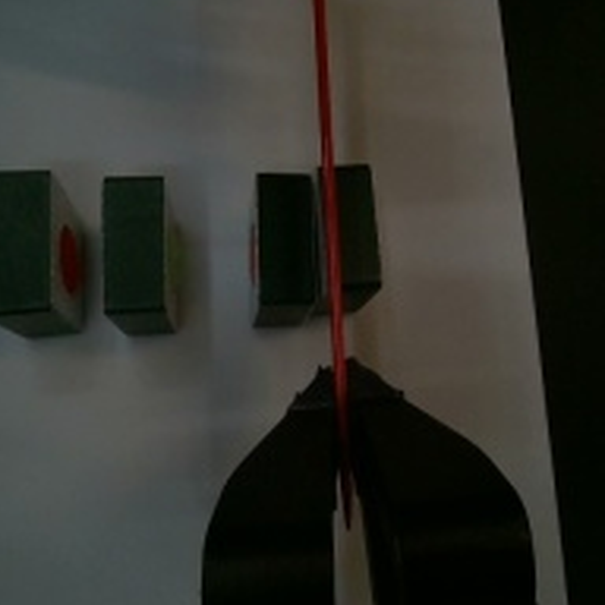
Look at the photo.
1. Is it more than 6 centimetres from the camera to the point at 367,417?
Yes
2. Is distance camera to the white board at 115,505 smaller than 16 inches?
Yes
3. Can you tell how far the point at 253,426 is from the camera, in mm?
181 millimetres
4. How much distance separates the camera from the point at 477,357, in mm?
195 millimetres
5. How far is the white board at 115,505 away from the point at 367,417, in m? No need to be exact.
0.11 metres
